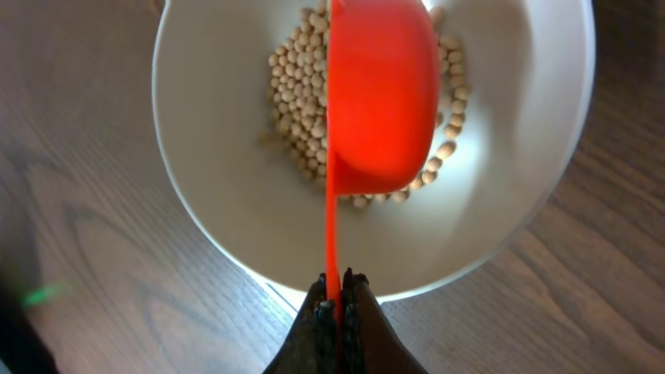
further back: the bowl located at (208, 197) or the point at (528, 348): the point at (528, 348)
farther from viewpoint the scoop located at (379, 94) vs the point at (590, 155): the point at (590, 155)
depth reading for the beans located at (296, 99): 190 mm
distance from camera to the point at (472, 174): 158 mm
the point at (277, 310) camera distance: 262 mm
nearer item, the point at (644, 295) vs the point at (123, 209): the point at (644, 295)
